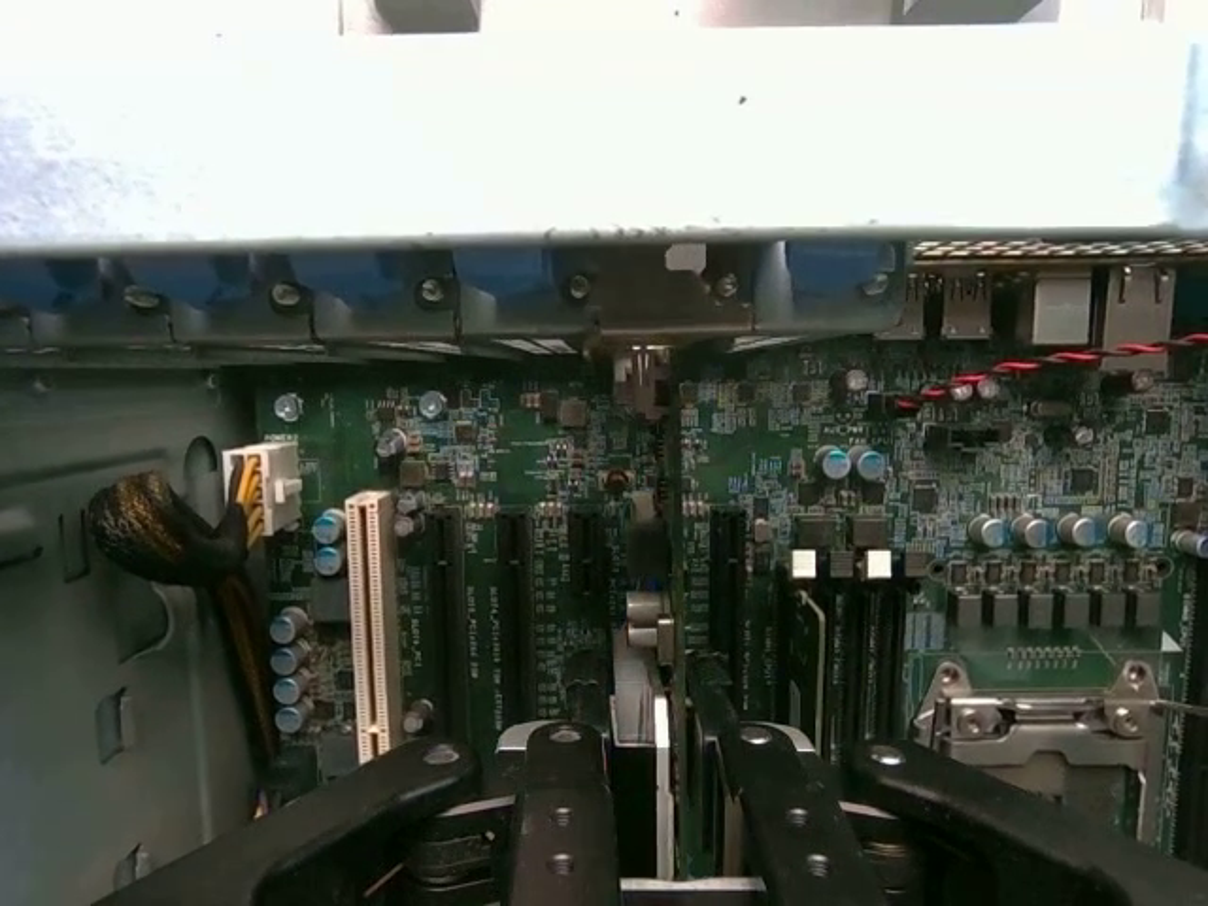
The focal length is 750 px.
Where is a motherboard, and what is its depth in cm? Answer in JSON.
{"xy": [950, 567], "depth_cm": 21.7}
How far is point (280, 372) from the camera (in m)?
0.21
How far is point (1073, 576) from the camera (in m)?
0.22
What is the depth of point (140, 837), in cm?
17.1
